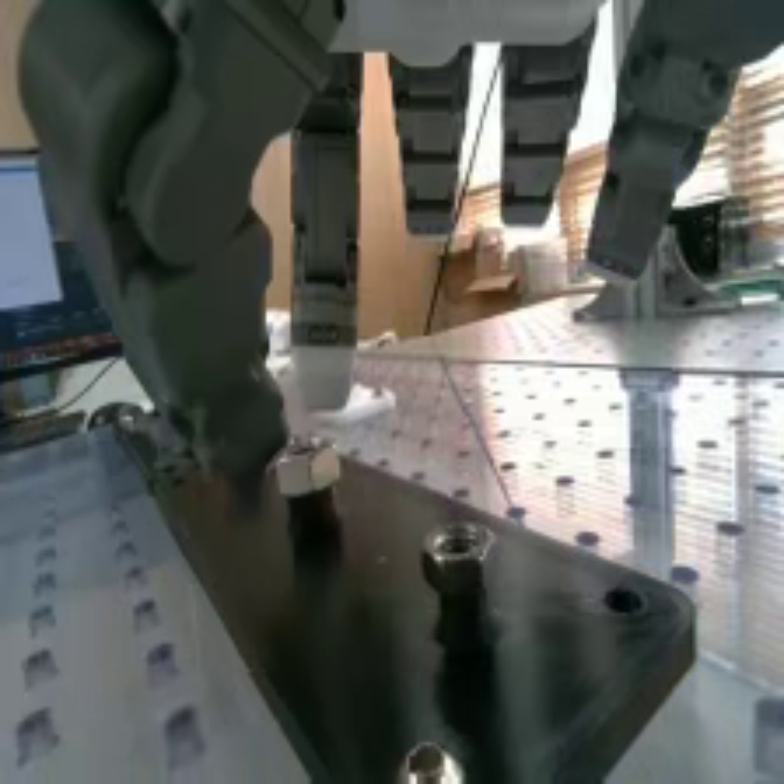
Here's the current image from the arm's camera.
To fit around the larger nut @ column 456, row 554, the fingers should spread 1 centimetre.
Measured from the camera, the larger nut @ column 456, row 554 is 9 centimetres away.
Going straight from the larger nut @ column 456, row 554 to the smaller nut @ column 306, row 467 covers 6 centimetres.
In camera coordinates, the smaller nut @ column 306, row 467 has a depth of 14 centimetres.
